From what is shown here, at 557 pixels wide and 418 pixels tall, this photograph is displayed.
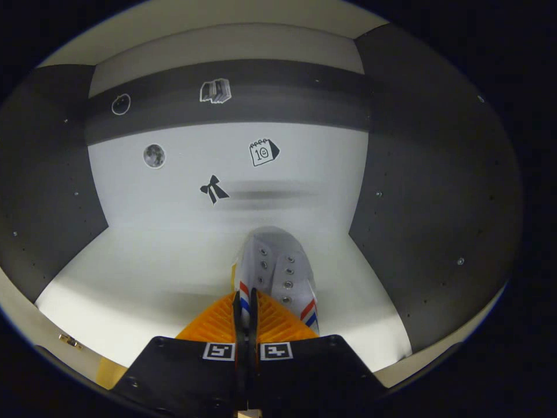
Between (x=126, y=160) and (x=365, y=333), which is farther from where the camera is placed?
(x=126, y=160)

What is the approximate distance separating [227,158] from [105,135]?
0.23 meters

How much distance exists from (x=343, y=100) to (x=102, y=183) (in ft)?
1.46

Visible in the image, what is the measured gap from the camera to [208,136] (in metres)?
0.23

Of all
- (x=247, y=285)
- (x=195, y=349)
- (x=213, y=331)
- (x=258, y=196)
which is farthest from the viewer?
(x=258, y=196)

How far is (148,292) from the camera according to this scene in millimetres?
164

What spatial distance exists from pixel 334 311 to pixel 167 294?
197 millimetres

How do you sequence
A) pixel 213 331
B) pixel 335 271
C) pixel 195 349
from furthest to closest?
pixel 335 271
pixel 213 331
pixel 195 349

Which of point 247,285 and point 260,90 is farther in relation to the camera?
point 260,90

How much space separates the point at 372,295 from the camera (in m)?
0.20

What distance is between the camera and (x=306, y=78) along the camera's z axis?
7.74 inches

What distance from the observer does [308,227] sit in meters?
0.32

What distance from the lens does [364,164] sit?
0.882 ft

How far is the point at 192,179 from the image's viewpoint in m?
0.25

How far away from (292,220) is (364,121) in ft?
0.72

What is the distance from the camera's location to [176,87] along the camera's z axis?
0.590 feet

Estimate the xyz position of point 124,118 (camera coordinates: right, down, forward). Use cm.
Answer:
(-23.4, -17.2, 18.3)

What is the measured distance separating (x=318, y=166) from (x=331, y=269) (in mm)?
168

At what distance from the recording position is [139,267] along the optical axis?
0.20 m

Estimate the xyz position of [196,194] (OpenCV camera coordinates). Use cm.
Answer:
(-12.6, -2.7, 26.6)

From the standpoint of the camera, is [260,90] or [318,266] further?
[318,266]

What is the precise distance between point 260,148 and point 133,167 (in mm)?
210

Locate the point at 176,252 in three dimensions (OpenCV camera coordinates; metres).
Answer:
(-0.155, 0.076, 0.248)
